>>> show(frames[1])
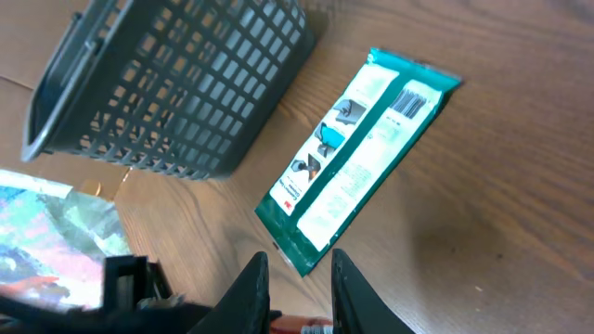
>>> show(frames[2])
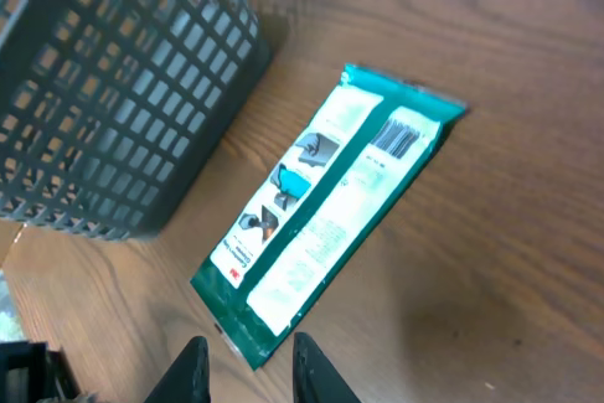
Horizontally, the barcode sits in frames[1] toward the right.
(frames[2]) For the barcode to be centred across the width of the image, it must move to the left.
